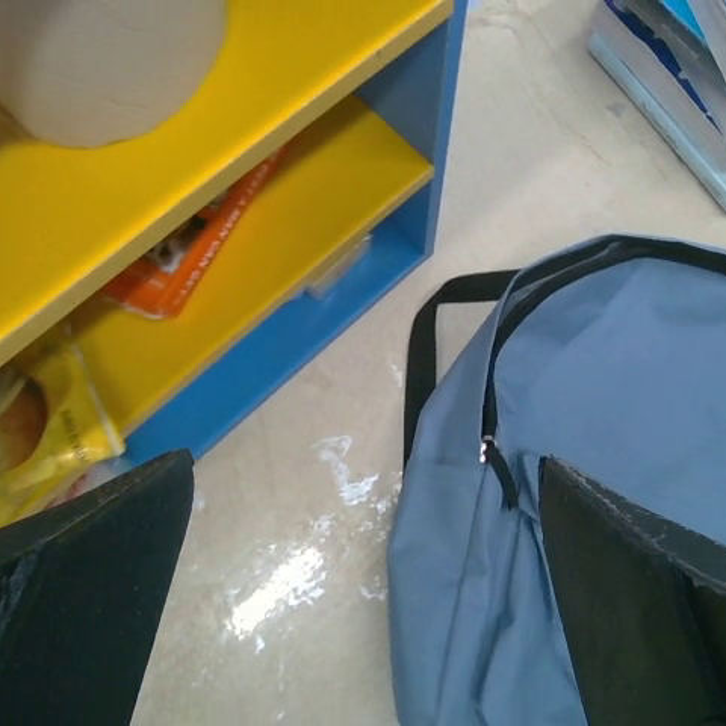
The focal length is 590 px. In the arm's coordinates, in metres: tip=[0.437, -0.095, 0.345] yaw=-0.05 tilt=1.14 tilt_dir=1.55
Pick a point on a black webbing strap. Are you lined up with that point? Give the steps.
Black webbing strap: pixel (484, 286)
Where the gripper would land, going straight down: (396, 518)
Offset right in the picture ≈ 0.074 m
Offset up in the picture ≈ 0.198 m
Picture right, in the arm's axes = (cos(yaw), sin(yaw)) = (cos(-0.05), sin(-0.05)) = (0.999, -0.050)
Picture up, in the arm's axes = (-sin(yaw), cos(yaw)) = (0.050, 0.999)
Move = offset right × picture right + offset up × picture up = 0.074 × (0.999, -0.050) + 0.198 × (0.050, 0.999) = (0.084, 0.194) m
Goal = tip + move = (0.437, -0.095) + (0.084, 0.194) = (0.521, 0.099) m
Distance to move = √(0.084² + 0.194²) = 0.211 m
Lined up (within 0.02 m)? 0.211 ≥ 0.02, so no
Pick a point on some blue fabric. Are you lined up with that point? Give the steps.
Blue fabric: pixel (704, 392)
Where the gripper would land, going straight down: (396, 518)
Offset right in the picture ≈ 0.234 m
Offset up in the picture ≈ 0.094 m
Picture right, in the arm's axes = (cos(yaw), sin(yaw)) = (cos(-0.05), sin(-0.05)) = (0.999, -0.050)
Picture up, in the arm's axes = (-sin(yaw), cos(yaw)) = (0.050, 0.999)
Move = offset right × picture right + offset up × picture up = 0.234 × (0.999, -0.050) + 0.094 × (0.050, 0.999) = (0.238, 0.082) m
Goal = tip + move = (0.437, -0.095) + (0.238, 0.082) = (0.675, -0.013) m
Distance to move = √(0.238² + 0.082²) = 0.252 m
Lined up (within 0.02 m)? 0.252 ≥ 0.02, so no
